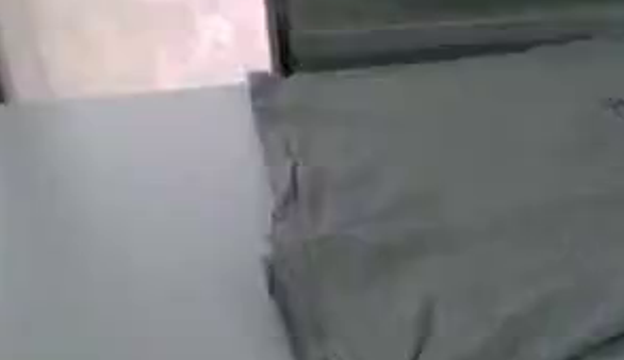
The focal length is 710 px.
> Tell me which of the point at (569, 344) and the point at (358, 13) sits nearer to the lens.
Should be the point at (569, 344).
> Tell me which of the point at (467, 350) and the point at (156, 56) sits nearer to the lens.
Should be the point at (467, 350).
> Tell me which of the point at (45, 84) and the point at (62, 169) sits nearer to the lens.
Should be the point at (62, 169).
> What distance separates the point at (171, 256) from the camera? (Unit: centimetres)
That's 35 cm.
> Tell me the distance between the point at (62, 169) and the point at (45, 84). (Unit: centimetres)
Approximately 142 cm.
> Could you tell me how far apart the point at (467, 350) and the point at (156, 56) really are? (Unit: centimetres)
Estimated: 162 cm.
